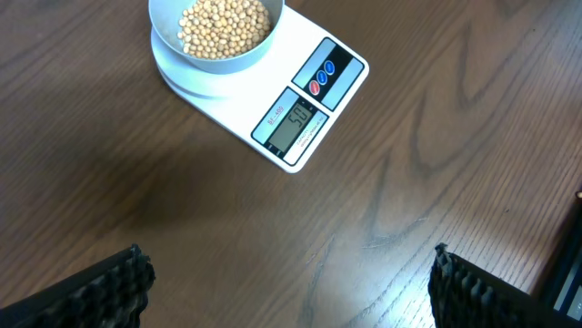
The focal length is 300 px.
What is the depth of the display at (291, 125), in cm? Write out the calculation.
Real size ≈ 5.1 cm
Edges: (276, 146), (305, 108)
Apparent size = √((305 − 276)² + (146 − 108)²) = 48 px
Depth = focal length × real size ÷ apparent size = 300 × 5.1 ÷ 48 = 31.9 cm
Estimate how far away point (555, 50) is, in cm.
35.5
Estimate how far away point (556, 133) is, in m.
0.333
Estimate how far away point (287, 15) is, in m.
0.325
